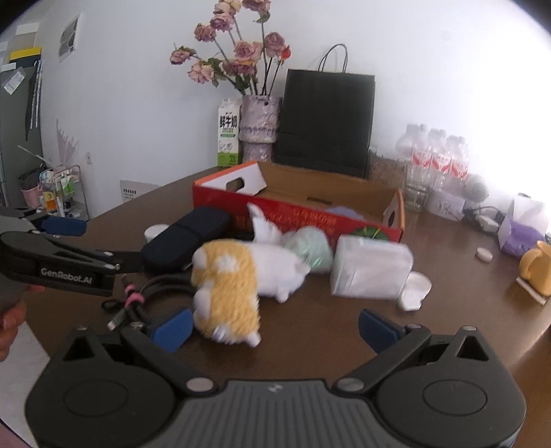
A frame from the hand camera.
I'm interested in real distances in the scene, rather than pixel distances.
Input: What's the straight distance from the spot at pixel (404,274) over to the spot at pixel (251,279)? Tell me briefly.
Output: Somewhere around 16.7 centimetres.
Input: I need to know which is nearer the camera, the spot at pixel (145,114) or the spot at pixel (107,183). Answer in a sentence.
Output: The spot at pixel (145,114) is closer to the camera.
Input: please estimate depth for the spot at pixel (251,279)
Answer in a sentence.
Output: That's 23.7 centimetres.
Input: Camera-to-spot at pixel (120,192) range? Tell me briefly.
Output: 126.8 centimetres or so.
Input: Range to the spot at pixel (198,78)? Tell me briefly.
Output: Approximately 58.2 centimetres.
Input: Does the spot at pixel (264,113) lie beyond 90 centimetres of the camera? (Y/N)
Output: N
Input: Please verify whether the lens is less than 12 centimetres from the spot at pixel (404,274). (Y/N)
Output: N
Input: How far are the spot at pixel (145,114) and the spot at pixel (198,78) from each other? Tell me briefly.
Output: ~57.9 centimetres
